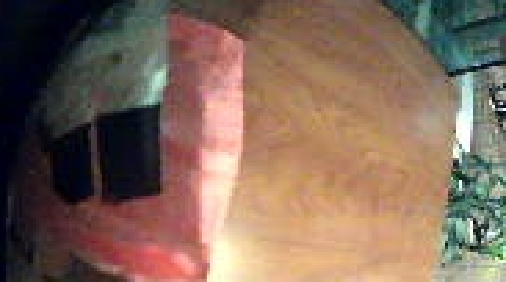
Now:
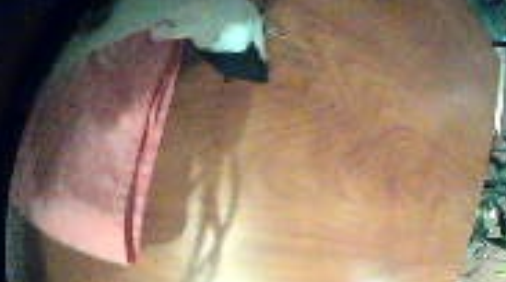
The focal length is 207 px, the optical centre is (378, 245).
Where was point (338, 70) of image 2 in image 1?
[336, 132]
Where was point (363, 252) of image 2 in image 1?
[356, 249]
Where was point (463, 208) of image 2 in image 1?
[429, 218]
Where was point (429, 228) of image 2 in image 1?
[403, 233]
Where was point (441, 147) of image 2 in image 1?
[407, 175]
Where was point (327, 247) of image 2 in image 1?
[333, 245]
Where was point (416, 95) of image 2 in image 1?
[386, 141]
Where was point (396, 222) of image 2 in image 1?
[378, 229]
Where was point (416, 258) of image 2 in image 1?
[394, 255]
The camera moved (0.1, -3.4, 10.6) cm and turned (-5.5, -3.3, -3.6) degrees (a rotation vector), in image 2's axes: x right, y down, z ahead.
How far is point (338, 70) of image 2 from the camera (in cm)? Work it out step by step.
Same point in image 1: (336, 132)
Lens distortion: too large to triangulate
Estimated depth ≈ 14.3 cm
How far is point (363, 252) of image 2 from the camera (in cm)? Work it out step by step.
Same point in image 1: (356, 249)
Lens distortion: small
Without the rotation = (356, 249) rotated by (5.5, 3.3, 3.6) degrees = (368, 228)
Disparity in y = 228 - 252 = -24 px
Pixels from centre = 228 - 245 = -17 px
Depth = (focal length × move down - pixels from centre × move ahead) / disparity = (207 × (-3.4) - (-17) × 10.6) / (-24) = (-703.8 - (-180.2)) / (-24) = -523.6 / (-24) = 21.8 cm
